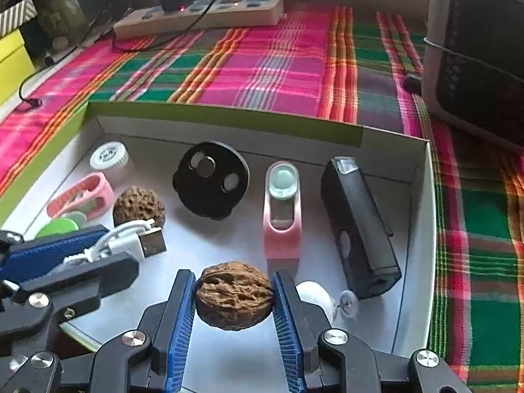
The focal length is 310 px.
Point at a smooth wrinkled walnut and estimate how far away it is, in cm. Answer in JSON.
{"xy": [233, 294], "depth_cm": 10.5}
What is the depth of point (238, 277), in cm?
11.0
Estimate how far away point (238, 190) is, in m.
0.161
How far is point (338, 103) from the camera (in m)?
0.226
